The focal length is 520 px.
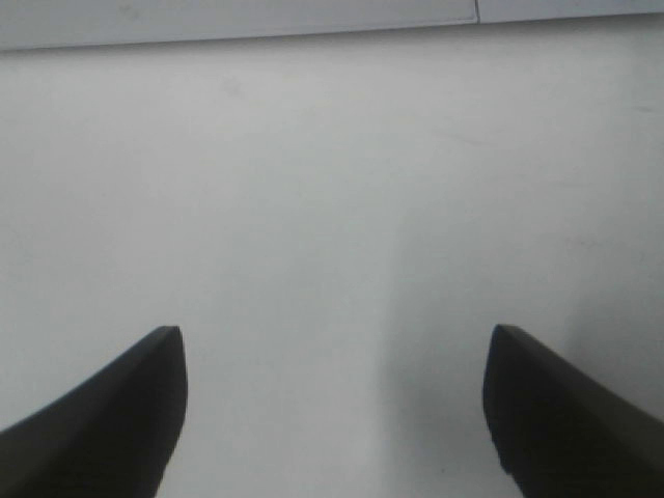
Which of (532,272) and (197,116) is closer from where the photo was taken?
(532,272)

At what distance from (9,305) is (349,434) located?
20.0 centimetres

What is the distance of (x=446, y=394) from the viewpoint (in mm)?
194

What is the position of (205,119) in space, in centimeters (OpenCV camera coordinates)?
(-6.8, -5.8, 27.8)

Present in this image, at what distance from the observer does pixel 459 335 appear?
0.654ft

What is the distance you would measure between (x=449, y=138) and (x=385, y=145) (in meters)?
0.029

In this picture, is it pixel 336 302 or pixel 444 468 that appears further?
pixel 336 302

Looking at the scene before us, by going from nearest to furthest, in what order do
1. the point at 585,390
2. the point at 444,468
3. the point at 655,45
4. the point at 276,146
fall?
the point at 585,390 < the point at 444,468 < the point at 655,45 < the point at 276,146

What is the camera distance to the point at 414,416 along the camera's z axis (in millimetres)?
195

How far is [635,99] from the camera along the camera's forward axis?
206mm

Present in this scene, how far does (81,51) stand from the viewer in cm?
33.1

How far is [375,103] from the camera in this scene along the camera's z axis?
0.245 m

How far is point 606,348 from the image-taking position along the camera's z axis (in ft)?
0.597

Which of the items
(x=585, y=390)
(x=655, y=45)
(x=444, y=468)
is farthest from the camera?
(x=655, y=45)

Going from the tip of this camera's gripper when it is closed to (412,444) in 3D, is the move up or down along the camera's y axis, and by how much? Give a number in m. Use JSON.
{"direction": "down", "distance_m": 0.048}

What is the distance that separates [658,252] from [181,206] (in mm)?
209

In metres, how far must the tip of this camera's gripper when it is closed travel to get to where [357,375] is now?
0.091

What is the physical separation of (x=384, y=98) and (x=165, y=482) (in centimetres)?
19.5

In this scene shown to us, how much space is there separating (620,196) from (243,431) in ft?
0.573

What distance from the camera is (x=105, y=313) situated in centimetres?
25.8

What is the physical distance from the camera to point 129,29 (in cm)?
28.6

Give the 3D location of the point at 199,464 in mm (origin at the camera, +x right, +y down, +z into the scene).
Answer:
(-55, 98, 217)

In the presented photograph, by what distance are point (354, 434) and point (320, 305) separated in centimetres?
5.3

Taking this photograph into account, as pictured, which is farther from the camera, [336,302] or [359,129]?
[359,129]

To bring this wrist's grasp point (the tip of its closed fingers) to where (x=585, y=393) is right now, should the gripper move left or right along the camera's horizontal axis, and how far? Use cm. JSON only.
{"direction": "right", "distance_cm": 4.3}

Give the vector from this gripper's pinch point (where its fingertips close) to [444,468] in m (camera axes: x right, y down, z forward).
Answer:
(0.040, 0.054, 0.066)

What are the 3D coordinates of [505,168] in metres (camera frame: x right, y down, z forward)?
(0.071, -0.025, 0.214)
